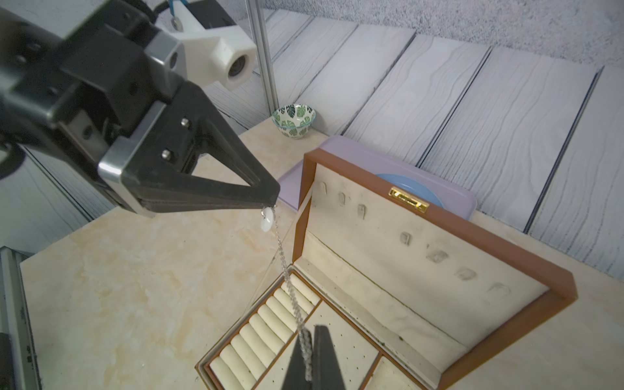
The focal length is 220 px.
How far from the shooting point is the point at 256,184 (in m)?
0.137

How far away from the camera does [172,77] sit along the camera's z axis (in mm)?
104

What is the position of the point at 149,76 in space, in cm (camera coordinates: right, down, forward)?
(-7.2, -5.5, 9.8)

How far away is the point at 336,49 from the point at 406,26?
0.521 ft

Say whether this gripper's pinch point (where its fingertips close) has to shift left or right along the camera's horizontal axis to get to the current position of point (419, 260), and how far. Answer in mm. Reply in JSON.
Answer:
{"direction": "right", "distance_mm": 107}

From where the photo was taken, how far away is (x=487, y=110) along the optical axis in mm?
389

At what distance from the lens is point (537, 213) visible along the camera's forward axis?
0.391m

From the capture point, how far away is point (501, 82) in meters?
0.366

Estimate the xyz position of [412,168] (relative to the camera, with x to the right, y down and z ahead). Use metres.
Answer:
(0.244, -0.087, 0.514)

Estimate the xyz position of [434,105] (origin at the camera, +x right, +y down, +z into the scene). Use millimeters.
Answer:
(253, -193, 438)

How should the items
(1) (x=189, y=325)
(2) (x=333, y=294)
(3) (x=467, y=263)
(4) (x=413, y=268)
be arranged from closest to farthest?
(3) (x=467, y=263) < (4) (x=413, y=268) < (2) (x=333, y=294) < (1) (x=189, y=325)

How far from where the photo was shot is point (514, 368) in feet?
0.944

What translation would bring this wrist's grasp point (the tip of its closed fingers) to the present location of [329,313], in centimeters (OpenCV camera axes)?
(2.6, 7.7, 18.9)

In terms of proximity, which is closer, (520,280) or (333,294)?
(520,280)

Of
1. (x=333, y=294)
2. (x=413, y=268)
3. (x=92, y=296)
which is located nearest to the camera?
(x=413, y=268)

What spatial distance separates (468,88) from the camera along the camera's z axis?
1.299 feet

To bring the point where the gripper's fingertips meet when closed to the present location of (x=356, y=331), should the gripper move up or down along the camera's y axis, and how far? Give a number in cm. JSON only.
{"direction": "down", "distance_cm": 9.1}

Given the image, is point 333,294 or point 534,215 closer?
point 333,294

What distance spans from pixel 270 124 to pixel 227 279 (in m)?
0.456

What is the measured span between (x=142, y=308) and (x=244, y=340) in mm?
217

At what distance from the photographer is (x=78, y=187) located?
18.99 inches

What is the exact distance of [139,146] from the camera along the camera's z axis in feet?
0.328

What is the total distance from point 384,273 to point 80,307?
502 mm

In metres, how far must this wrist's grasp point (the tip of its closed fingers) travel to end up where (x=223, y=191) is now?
0.081

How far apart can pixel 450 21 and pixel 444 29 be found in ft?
0.040

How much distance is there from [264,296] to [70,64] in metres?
0.280

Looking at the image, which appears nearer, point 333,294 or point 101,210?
point 333,294
